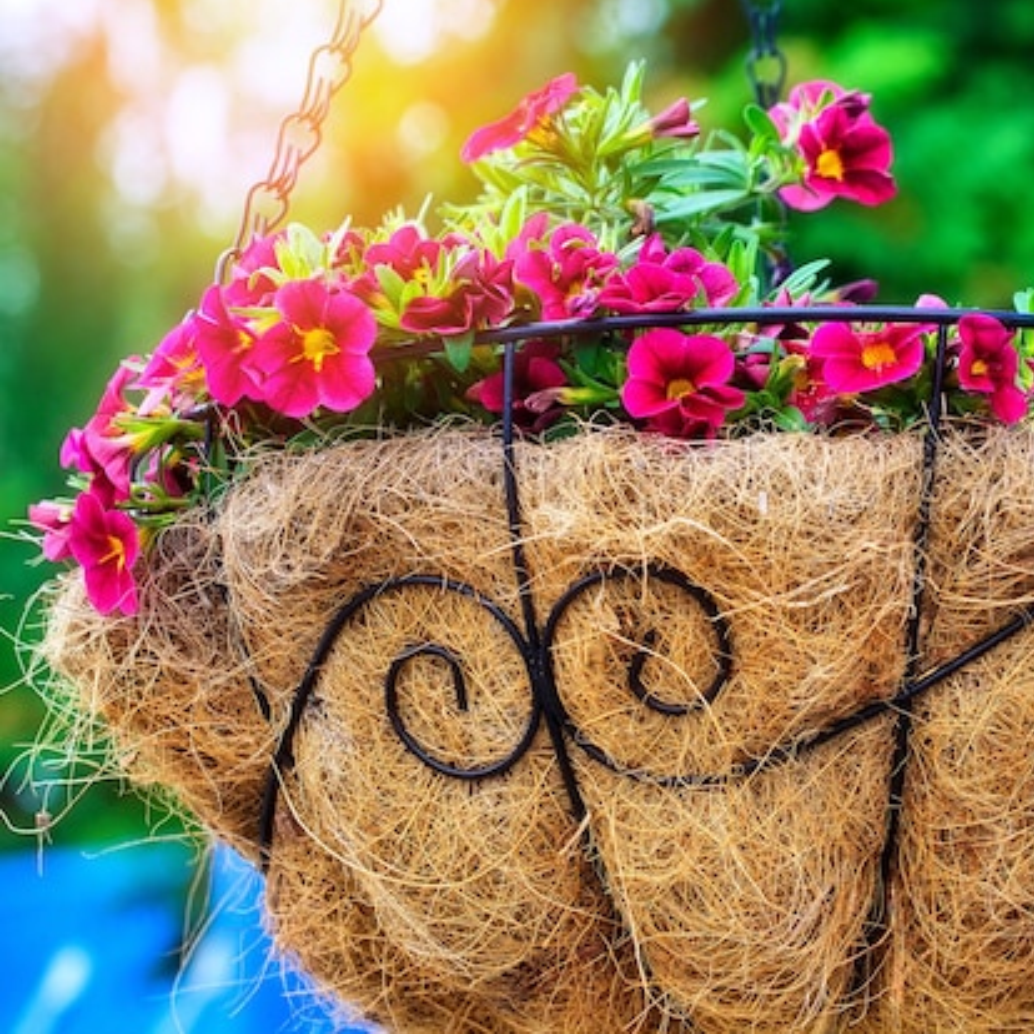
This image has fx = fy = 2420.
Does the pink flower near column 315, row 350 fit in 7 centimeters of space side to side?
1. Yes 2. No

1

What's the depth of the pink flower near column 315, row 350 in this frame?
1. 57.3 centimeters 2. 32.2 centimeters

1

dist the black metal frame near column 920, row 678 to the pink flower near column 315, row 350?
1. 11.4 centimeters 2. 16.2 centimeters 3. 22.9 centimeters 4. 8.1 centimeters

2

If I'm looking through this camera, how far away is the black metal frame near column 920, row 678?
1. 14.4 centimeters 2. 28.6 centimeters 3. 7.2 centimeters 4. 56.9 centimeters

4

